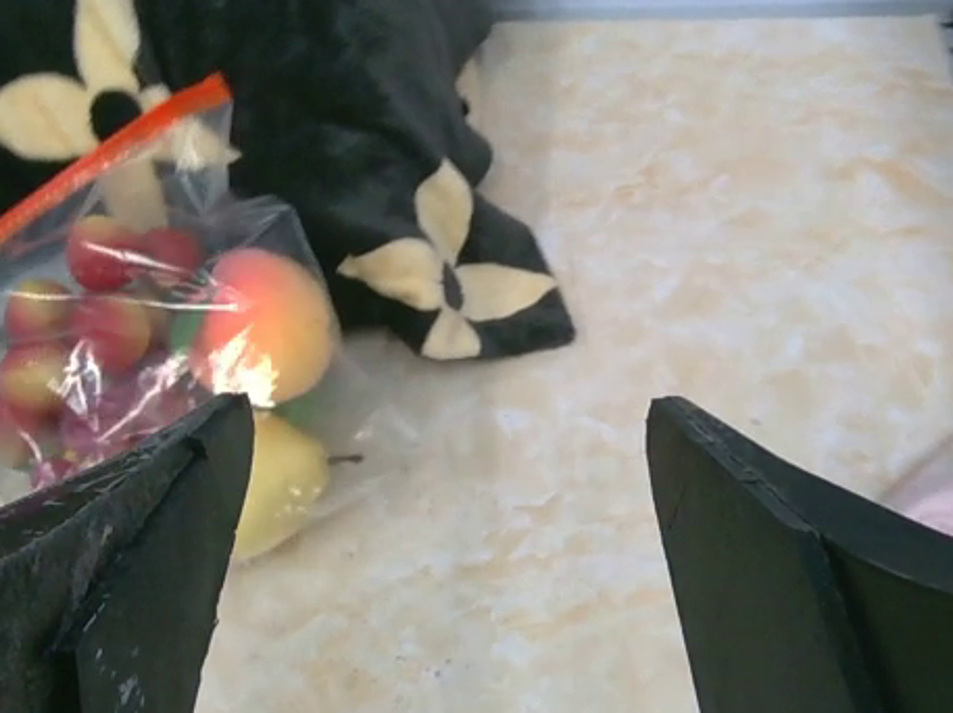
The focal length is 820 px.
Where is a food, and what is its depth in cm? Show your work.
Location: (288, 478)
Edges: (276, 544), (295, 427)
Size in pixels = √((295 - 276)² + (544 - 427)²) = 119 px
True size ≈ 6.0 cm
Depth = focal length · true size / size in pixels = 820 · 6.0 / 119 = 41.3 cm
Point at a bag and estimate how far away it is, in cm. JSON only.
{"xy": [130, 292], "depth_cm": 40.1}
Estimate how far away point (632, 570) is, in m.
0.423
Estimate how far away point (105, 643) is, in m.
0.087
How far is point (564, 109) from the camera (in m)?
0.603
